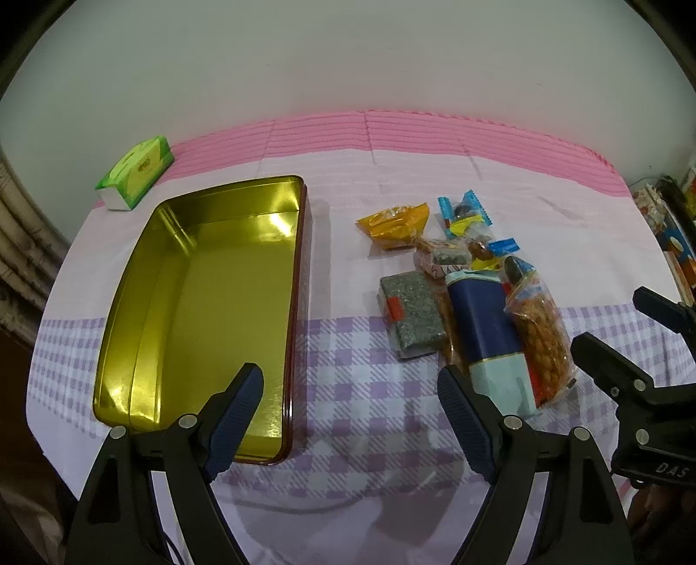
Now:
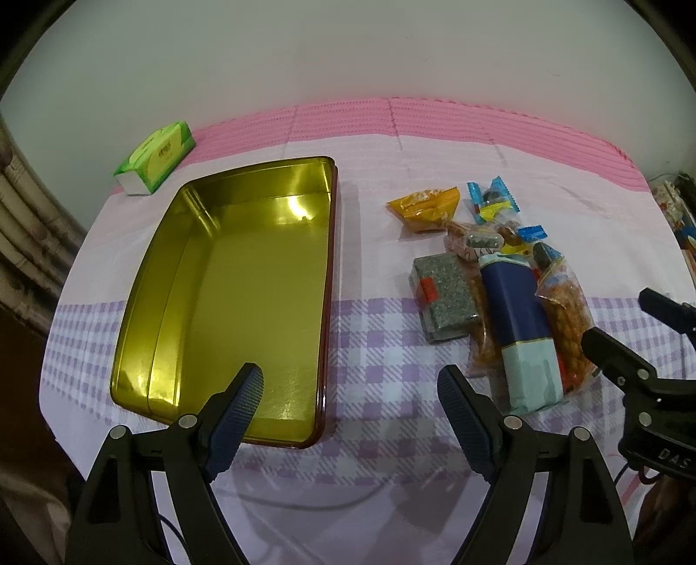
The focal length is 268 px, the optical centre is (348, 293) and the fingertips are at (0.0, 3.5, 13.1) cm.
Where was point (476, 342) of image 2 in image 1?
[444, 359]
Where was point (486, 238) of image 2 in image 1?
[453, 255]
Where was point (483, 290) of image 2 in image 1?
[450, 308]
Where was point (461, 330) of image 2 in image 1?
[429, 347]
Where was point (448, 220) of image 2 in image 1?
[417, 237]
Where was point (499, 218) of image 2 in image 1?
[469, 232]
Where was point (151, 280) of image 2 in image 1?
[130, 296]
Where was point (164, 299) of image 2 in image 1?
[143, 315]
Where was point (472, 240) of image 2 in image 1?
[439, 258]
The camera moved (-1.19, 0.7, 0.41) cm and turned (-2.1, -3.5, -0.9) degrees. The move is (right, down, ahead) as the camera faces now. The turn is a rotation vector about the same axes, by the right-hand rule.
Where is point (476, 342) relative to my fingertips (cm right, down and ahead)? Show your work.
Same point in image 1: (444, 359)
Lens distortion: too large to triangulate
Depth ≈ 18.3 cm
Right of the camera ≈ 9.6 cm
Down from the camera ≈ 3.7 cm
From the fingertips = (right, down, depth) - fingertips = (9.6, 3.7, 18.3) - (0.0, 3.5, 13.1) = (9.6, 0.2, 5.2) cm
If I closed now, would that point be between the fingertips? no
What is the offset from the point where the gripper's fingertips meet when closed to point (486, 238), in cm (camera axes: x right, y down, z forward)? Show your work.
Same point in image 1: (453, 255)
Lens distortion: too large to triangulate
Depth ≈ 17.9 cm
Right of the camera ≈ 10.3 cm
Down from the camera ≈ -4.1 cm
From the fingertips = (right, down, depth) - fingertips = (10.3, -4.1, 17.9) - (0.0, 3.5, 13.1) = (10.3, -7.6, 4.8) cm
If I closed now, would that point be between the fingertips? no
